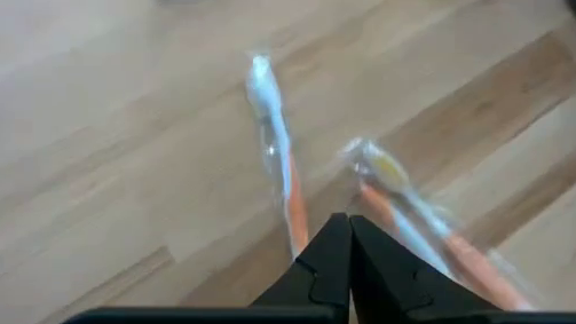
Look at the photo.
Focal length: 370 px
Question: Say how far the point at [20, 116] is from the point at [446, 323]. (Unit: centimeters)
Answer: 22.8cm

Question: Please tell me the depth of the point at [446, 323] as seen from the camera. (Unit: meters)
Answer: 0.042m

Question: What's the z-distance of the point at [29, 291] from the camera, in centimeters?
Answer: 18.2cm

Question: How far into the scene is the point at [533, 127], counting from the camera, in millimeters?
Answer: 222mm

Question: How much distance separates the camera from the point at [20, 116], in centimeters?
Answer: 20.1cm

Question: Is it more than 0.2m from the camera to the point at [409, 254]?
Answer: No

